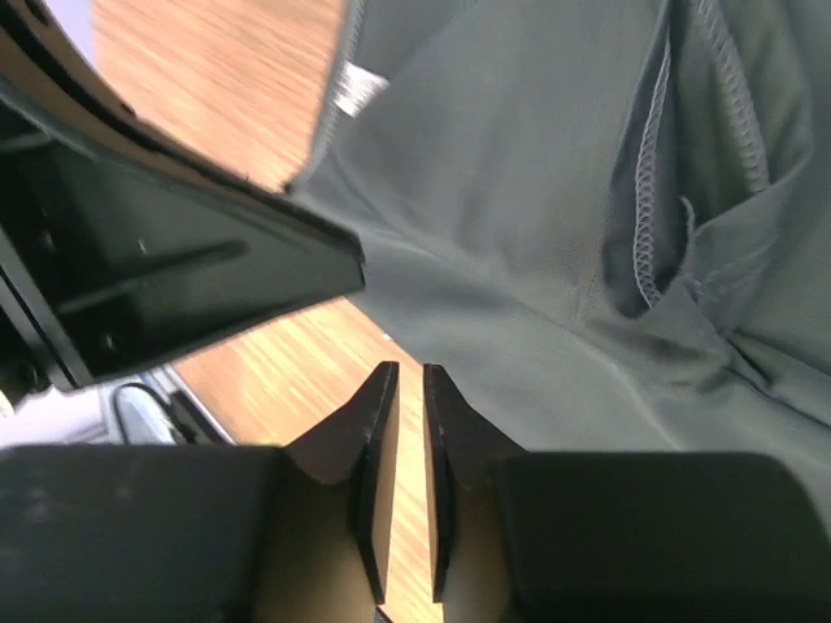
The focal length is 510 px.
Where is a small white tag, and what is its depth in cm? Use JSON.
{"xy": [359, 85], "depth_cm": 22.8}
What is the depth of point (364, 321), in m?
0.28
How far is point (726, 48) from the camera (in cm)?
14.0
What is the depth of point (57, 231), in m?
0.13
